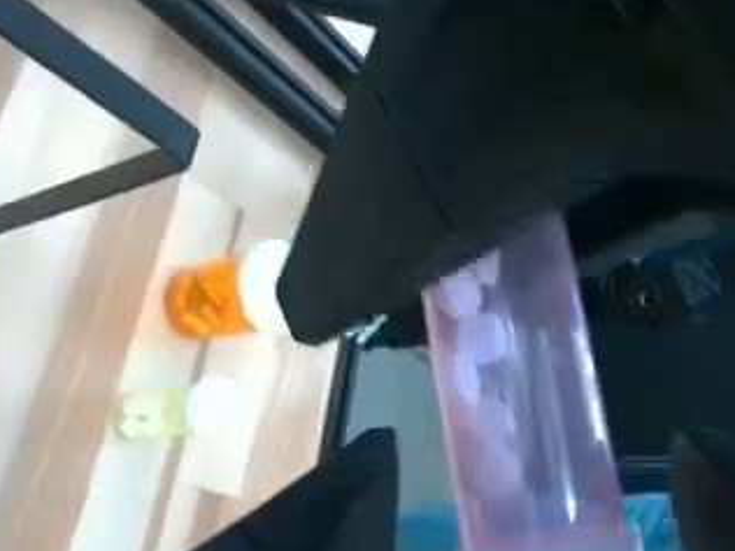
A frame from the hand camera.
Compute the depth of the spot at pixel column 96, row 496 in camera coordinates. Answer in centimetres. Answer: 35.4 centimetres
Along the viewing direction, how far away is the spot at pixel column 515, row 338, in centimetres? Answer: 10.1 centimetres
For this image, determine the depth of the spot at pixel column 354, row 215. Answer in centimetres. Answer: 10.7 centimetres
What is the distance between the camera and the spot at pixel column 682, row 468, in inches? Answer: 3.7 inches
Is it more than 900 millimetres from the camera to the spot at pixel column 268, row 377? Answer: Nope
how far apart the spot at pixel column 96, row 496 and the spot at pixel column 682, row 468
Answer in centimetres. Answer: 31.6 centimetres
